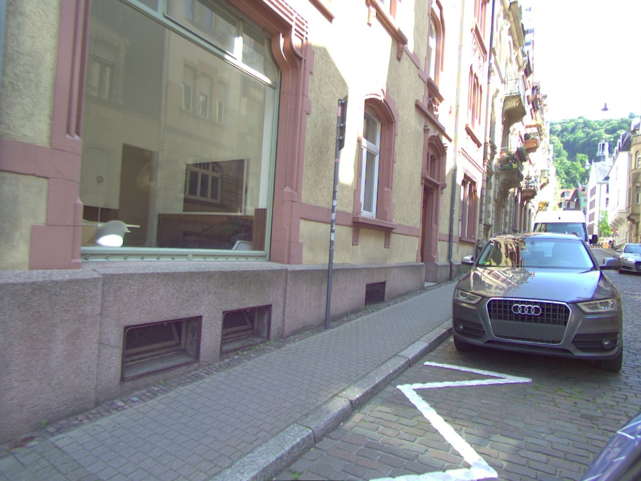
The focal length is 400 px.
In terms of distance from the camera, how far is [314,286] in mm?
5553

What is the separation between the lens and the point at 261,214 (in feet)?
18.0

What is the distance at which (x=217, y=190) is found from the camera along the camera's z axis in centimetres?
765

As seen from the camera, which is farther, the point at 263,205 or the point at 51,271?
the point at 263,205

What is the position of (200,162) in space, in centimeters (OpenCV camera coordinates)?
(-243, -151, 798)

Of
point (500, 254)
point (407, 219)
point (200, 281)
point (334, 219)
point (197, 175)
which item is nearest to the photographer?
point (200, 281)

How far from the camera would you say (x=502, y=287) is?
458 cm

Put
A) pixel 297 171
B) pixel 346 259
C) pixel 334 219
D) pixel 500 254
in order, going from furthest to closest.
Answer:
1. pixel 500 254
2. pixel 346 259
3. pixel 334 219
4. pixel 297 171

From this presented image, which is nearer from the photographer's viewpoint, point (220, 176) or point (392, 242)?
point (220, 176)

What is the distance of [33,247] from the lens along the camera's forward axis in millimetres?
2699

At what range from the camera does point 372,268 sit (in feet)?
23.6

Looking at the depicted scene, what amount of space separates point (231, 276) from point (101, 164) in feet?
16.8

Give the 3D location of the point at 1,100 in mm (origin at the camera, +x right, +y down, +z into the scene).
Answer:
(-2070, -872, 2517)

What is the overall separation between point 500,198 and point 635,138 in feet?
111

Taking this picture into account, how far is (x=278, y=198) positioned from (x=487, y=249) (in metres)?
3.23

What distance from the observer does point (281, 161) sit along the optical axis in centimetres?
532

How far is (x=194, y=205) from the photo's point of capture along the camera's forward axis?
7973mm

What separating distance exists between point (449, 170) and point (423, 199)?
2.58 meters

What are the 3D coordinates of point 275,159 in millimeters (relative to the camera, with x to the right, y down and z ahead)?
(-612, -1063, 5382)

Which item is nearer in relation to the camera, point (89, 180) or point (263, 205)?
point (263, 205)

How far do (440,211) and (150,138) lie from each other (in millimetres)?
7656

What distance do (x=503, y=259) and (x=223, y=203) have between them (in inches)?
200

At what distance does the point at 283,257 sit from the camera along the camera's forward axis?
525 cm
